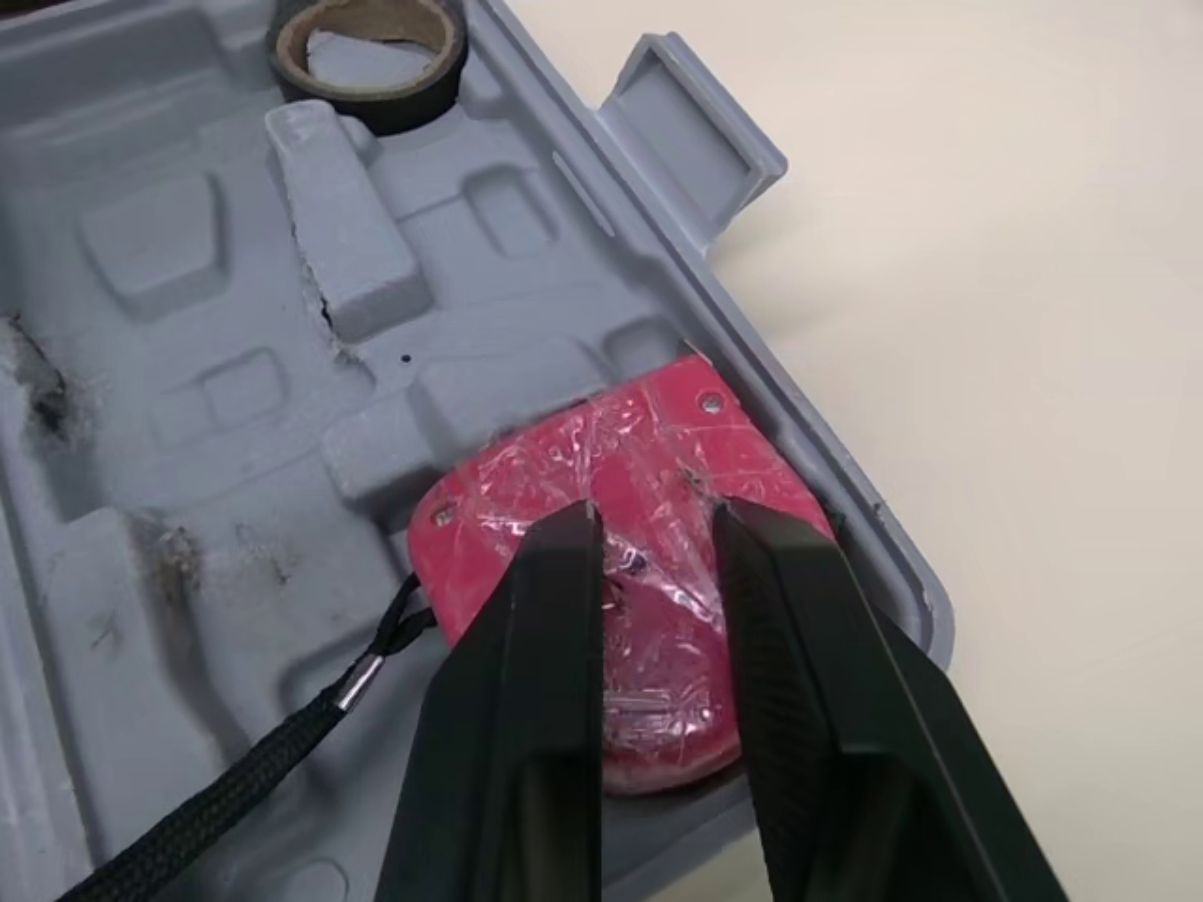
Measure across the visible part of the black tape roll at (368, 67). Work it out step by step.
Physical size ~ 4.1 cm
Endpoints: (273, 67), (461, 67)
Size in the image = 461 - 273 = 188 px
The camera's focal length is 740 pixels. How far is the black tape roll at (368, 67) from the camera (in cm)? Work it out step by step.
Depth = focal length * physical size / size in the image = 740 * 4.1 / 188 = 16.1 cm
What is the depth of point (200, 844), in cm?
9.4
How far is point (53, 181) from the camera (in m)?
0.154
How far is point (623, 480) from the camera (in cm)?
10.8
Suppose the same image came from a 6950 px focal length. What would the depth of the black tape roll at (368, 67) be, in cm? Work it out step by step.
Depth = focal length * physical size / size in the image = 6950 * 4.1 / 188 = 151.6 cm
